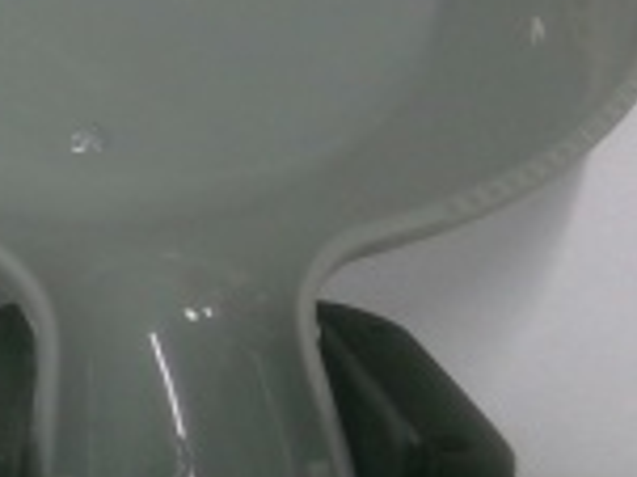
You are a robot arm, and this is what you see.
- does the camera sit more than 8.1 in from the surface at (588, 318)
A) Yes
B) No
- B
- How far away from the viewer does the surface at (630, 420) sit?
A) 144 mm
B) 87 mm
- A
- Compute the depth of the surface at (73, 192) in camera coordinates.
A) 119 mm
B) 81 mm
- A
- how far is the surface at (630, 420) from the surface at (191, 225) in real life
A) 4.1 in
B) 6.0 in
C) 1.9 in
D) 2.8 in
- D
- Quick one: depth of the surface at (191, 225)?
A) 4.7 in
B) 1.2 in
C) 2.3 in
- A
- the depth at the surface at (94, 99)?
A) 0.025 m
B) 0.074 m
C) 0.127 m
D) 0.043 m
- C
